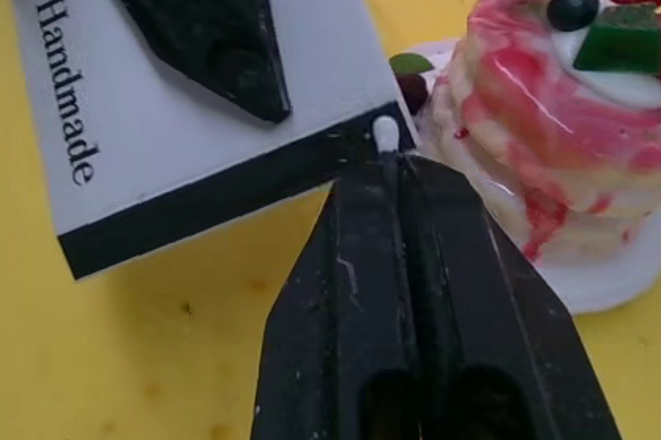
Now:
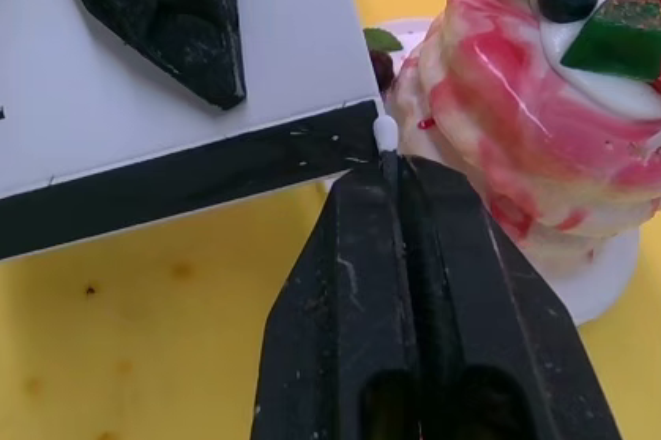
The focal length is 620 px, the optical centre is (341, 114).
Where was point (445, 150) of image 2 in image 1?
[479, 154]
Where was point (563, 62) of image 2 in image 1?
[575, 65]
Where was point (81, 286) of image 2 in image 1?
[179, 305]
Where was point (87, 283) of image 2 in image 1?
[184, 302]
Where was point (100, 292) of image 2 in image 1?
[195, 309]
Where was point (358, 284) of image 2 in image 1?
on the gripper
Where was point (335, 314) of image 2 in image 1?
on the gripper
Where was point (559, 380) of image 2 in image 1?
on the gripper
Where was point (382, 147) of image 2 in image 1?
on the gripper
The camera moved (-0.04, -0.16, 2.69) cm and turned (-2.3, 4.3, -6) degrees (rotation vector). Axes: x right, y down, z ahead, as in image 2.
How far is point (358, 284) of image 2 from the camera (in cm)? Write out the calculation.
Match in image 1: it moves with the camera, so can't triangulate
Depth by eye ≈ 6.5 cm
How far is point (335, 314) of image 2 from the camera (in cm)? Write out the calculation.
Match in image 1: it moves with the camera, so can't triangulate
Depth by eye ≈ 6.2 cm
